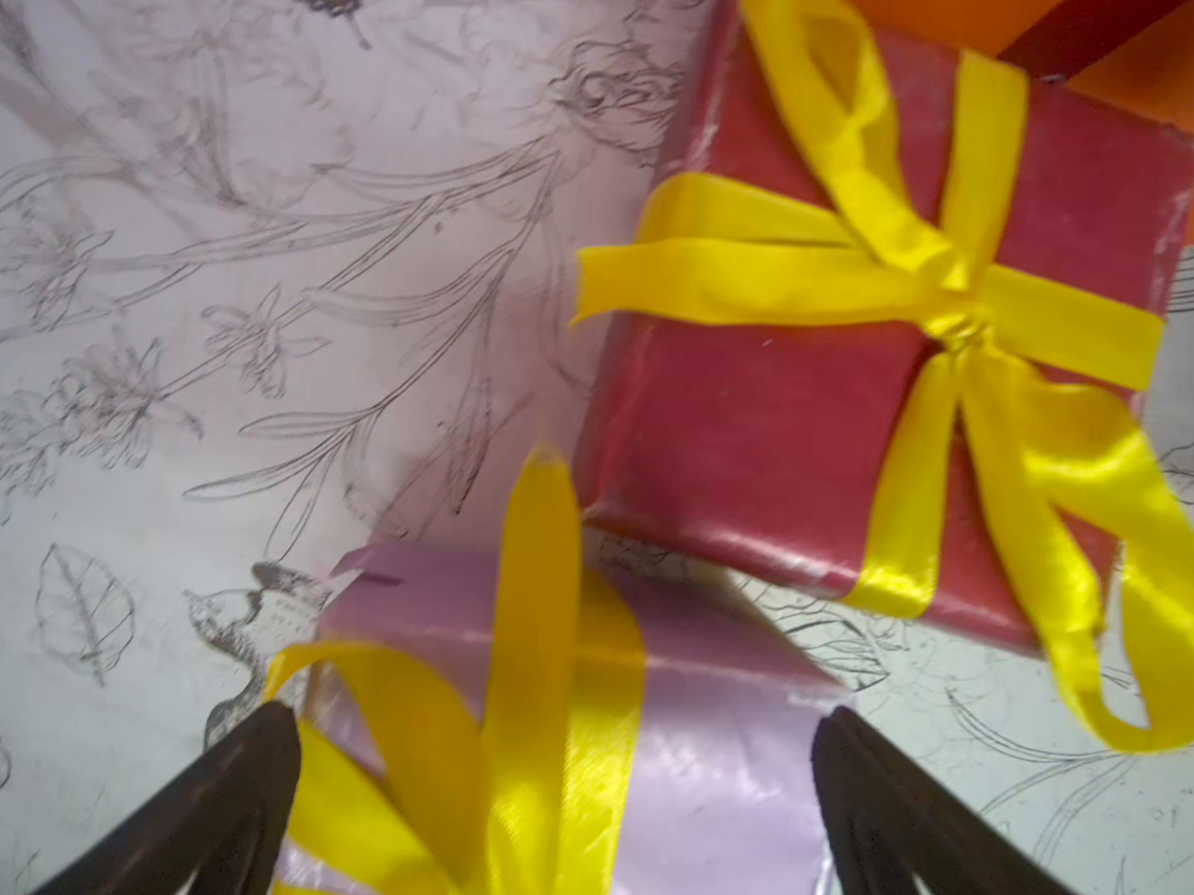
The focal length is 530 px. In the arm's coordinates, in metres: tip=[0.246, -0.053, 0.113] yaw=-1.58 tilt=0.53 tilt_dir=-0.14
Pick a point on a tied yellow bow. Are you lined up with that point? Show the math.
Tied yellow bow: pixel (965, 316)
Spot straight below the gripper: (551, 683)
Error right in the picture ≈ 0.095 m
Error up in the picture ≈ 0.077 m
Picture right, in the arm's axes = (cos(yaw), sin(yaw)) = (cos(-1.58), sin(-1.58)) = (-0.009, -1.000)
Picture up, in the arm's axes = (-sin(yaw), cos(yaw)) = (1.000, -0.009)
Move = error right × picture right + error up × picture up = 0.095 × (-0.009, -1.000) + 0.077 × (1.000, -0.009) = (0.076, -0.096) m
Target = tip + move = (0.246, -0.053) + (0.076, -0.096) = (0.322, -0.149) m
Distance to move = √(0.076² + (-0.096)²) = 0.122 m
Lined up (within 0.02 m)? 0.122 ≥ 0.02, so no
